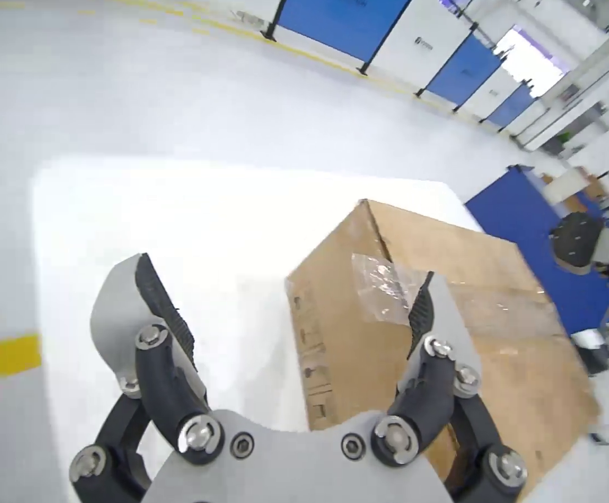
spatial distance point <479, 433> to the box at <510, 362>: 8.2 inches
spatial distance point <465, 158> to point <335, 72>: 81.5 inches
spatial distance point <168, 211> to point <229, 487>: 12.6 inches
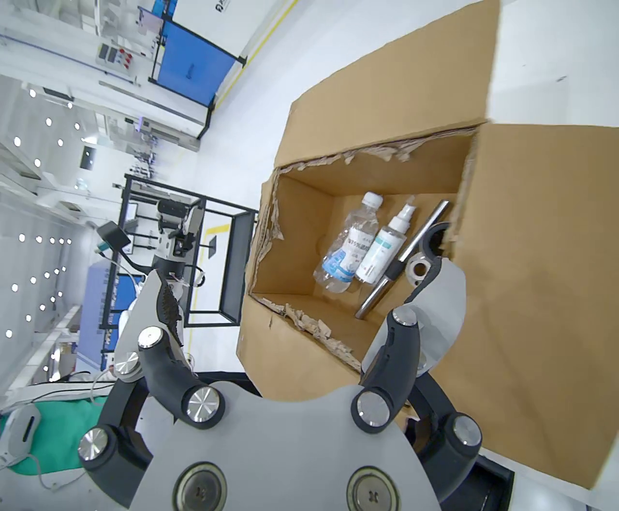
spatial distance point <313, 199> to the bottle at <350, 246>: 5.3 inches
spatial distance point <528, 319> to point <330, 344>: 7.5 inches
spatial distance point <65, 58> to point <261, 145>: 124.8 inches
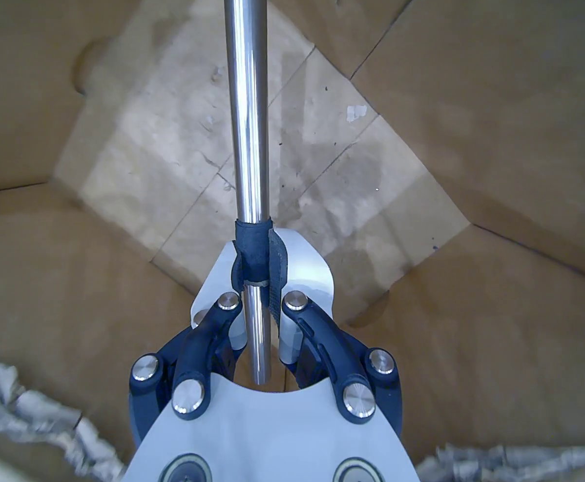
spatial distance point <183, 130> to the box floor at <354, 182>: 5.3 inches
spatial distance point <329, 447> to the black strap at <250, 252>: 3.1 inches
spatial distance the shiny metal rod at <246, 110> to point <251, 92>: 0.3 inches
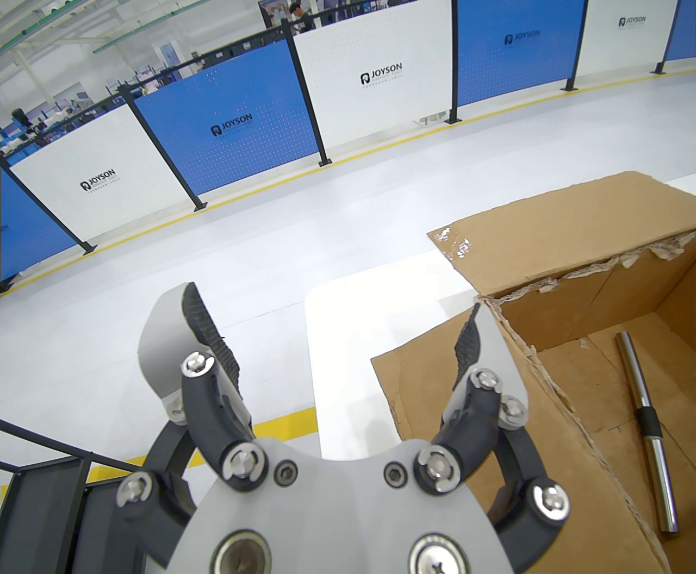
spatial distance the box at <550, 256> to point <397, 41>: 113.1 inches
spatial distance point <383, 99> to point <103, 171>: 108.4 inches
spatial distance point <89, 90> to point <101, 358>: 128.4 inches
